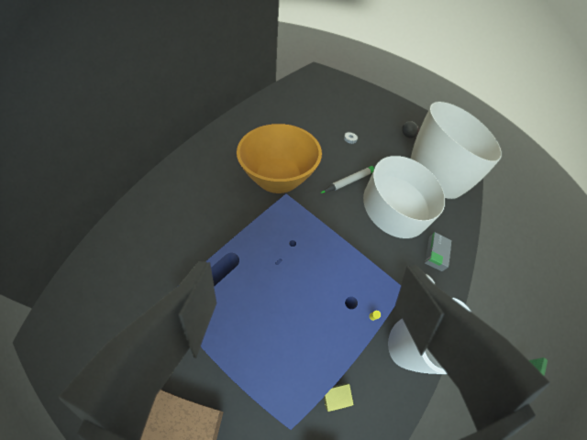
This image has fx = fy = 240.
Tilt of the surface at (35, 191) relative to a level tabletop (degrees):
90
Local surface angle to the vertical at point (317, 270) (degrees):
90
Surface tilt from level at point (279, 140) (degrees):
66
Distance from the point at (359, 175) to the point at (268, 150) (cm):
17
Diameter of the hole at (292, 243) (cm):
1
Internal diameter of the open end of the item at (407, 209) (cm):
13
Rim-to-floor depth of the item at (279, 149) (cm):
6
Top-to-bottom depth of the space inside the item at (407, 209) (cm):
5
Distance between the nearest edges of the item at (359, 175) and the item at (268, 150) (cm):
3
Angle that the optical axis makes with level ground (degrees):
59
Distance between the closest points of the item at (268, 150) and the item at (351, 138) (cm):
12
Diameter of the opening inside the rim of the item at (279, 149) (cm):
12
